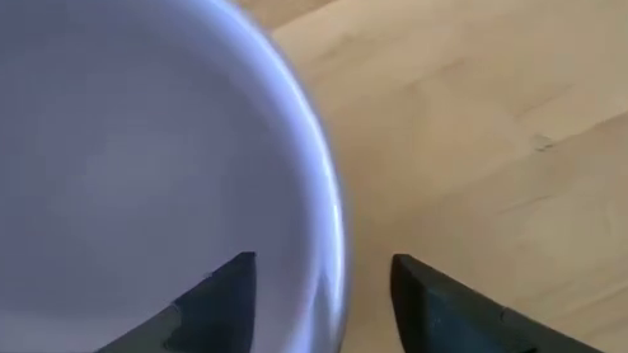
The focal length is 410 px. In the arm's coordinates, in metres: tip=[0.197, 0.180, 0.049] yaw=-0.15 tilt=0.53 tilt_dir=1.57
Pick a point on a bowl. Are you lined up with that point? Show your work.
Bowl: pixel (74, 174)
Where the gripper would land: (331, 277)
Offset right in the image ≈ -0.087 m
Offset up in the image ≈ 0.035 m
Image right, in the arm's axes = (cos(yaw), sin(yaw)) = (cos(-0.15), sin(-0.15)) = (0.989, -0.149)
Image up, in the arm's axes = (-sin(yaw), cos(yaw)) = (0.149, 0.989)
Move = offset right × image right + offset up × image up = -0.087 × (0.989, -0.149) + 0.035 × (0.149, 0.989) = (-0.081, 0.048) m
Target = tip + move = (0.197, 0.180) + (-0.081, 0.048) = (0.116, 0.228) m
Length of the move = √((-0.081)² + 0.048²) = 0.094 m
Lined up (within 0.02 m)? 0.094 ≥ 0.02, so no
